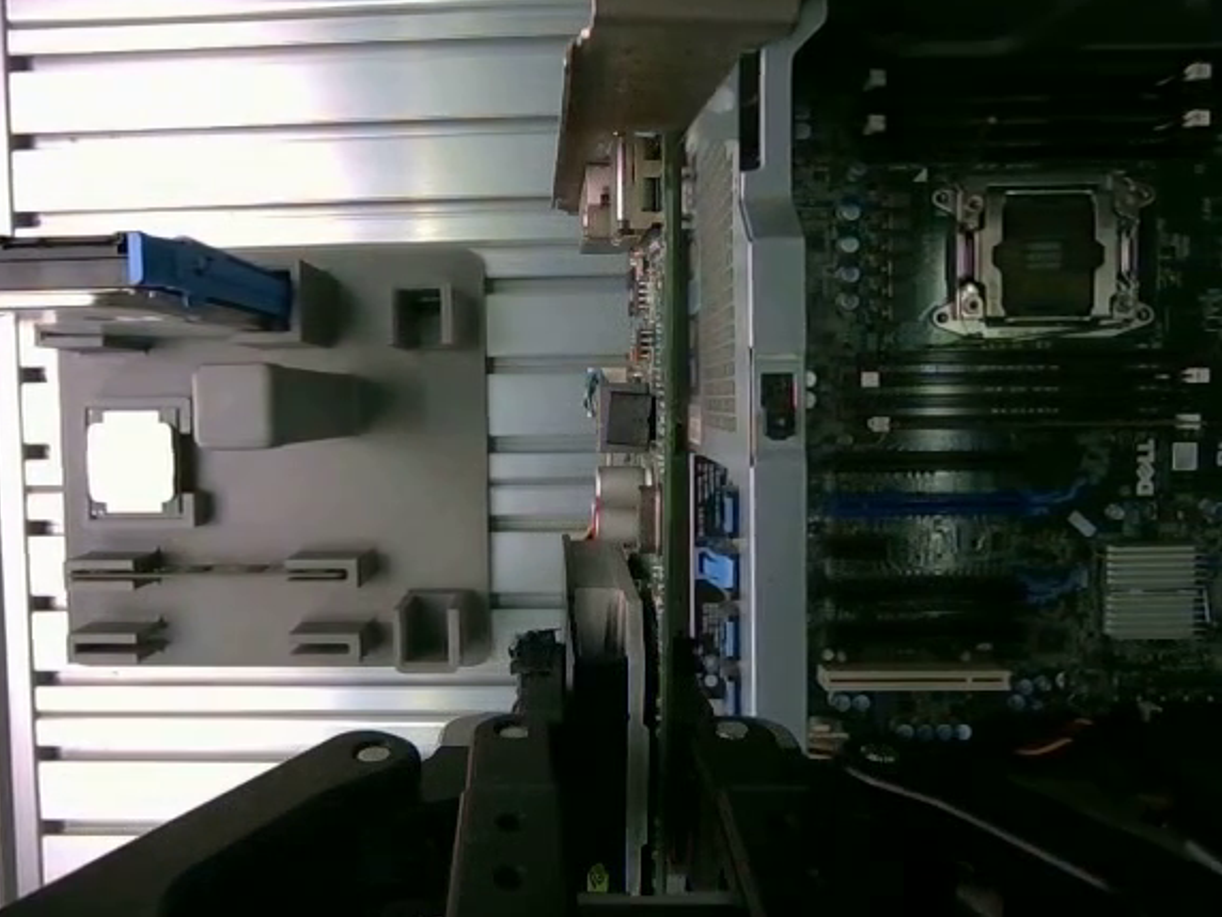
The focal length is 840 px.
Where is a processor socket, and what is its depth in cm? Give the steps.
Position in the image: (1043, 261)
Opposite edges: (953, 255), (1137, 255)
Size in the image = 1137 - 953 = 184 px
Actual size ~ 8.5 cm
Distance = focal length * actual size / size in the image = 840 * 8.5 / 184 = 38.8 cm
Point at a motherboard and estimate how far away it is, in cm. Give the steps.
Position in the image: (1024, 385)
Opposite edges: (1020, 65), (1020, 736)
Size in the image = 736 - 65 = 671 px
Actual size ~ 31.5 cm
Distance = focal length * actual size / size in the image = 840 * 31.5 / 671 = 39.4 cm
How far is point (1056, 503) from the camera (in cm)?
39.4
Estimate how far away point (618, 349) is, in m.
0.419
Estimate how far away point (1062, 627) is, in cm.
39.8
